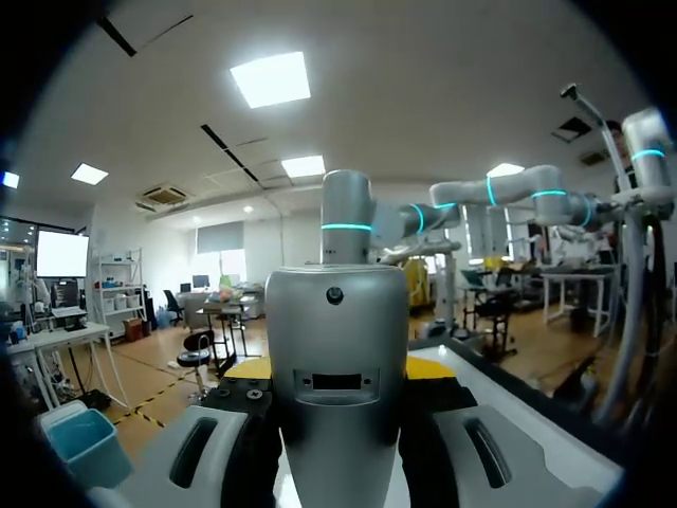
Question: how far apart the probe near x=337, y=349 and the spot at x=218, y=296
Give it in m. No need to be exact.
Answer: Approx. 2.32 metres

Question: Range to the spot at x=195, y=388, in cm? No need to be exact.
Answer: Approx. 156 centimetres

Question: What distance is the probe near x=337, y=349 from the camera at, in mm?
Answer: Approx. 65 millimetres

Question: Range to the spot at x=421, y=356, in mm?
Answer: Approx. 626 millimetres

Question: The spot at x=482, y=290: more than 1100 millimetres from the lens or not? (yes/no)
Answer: Yes

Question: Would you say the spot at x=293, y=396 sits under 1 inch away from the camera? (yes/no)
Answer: No

